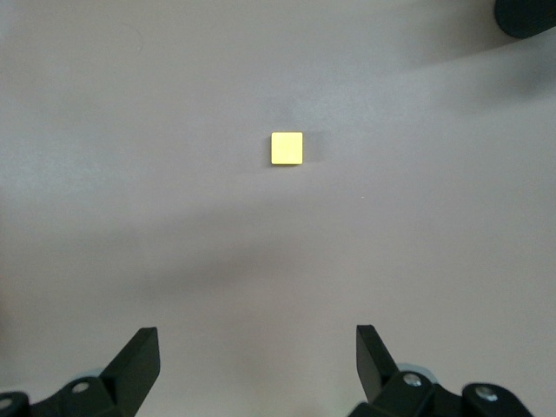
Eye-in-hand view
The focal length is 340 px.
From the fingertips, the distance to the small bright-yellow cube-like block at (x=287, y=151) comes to 41 centimetres.
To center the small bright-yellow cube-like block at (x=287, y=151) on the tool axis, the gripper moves 3 centimetres to the right and 11 centimetres up.
